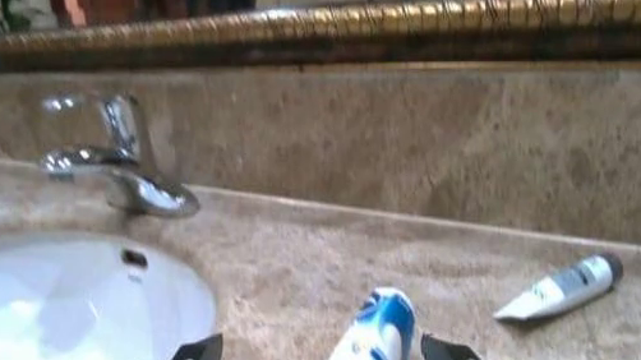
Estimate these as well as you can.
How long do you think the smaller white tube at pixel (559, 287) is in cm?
10.8
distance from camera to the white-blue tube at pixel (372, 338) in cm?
25.3
